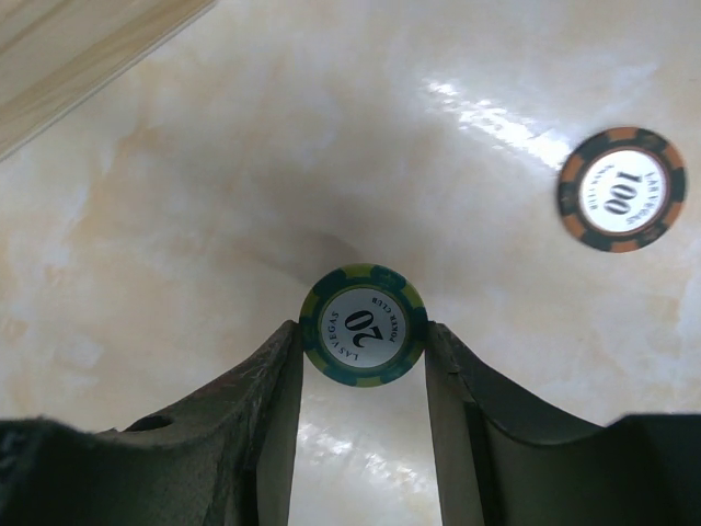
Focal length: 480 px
- What is the distance between the black-and-orange chip at 621,190 and the green-and-yellow chip at 364,326, measured point to point, in centimeters? Digits only.
= 9.4
- Which of these is closer to the viewer: the green-and-yellow chip at 364,326 or the point at 34,184?
= green-and-yellow chip at 364,326
- Range to the black-and-orange chip at 621,190, in centimeters? Digits only.
= 14.7
- The point at 34,184 is how far from the point at 181,174, in centimeters? Digits only.
= 5.4
- Which is nearer to us in this shot, the point at 529,225 or the point at 55,60?
= point at 55,60
- Is the point at 181,174 more distant from the camera than 20 centimetres? Yes or no?
= no
- How far off is the point at 461,139 from whoever took this picture, in centimeters? Digits only.
= 15.1
